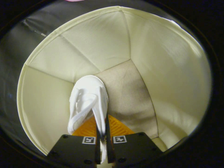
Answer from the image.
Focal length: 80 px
Measured from the camera, pixel (x=118, y=79) is nineteen centimetres away.
Measured from the camera, pixel (x=113, y=84) is nineteen centimetres away.
Measured from the camera, pixel (x=138, y=93) is eighteen centimetres away.
Measured from the camera, pixel (x=111, y=132) is eight centimetres away.
Measured from the camera, pixel (x=123, y=90) is eighteen centimetres away.
Measured from the camera, pixel (x=125, y=100) is eighteen centimetres away.
The camera is separated from pixel (x=121, y=71) by twenty centimetres.
Measured in 3D, the distance from pixel (x=111, y=132) to pixel (x=138, y=93) is twelve centimetres.
